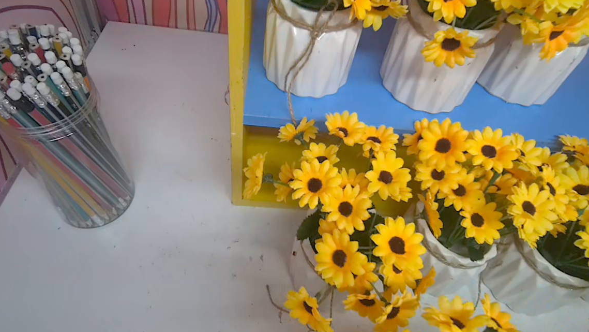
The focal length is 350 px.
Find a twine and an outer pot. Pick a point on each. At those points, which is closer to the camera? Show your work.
Twine: at (326, 13), depth ≈ 27.6 cm
Outer pot: at (322, 75), depth ≈ 31.8 cm
Compare the depths: 27.6 < 31.8
Closer: twine
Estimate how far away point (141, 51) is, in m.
0.581
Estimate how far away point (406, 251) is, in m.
0.246
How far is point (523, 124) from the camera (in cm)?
34.7
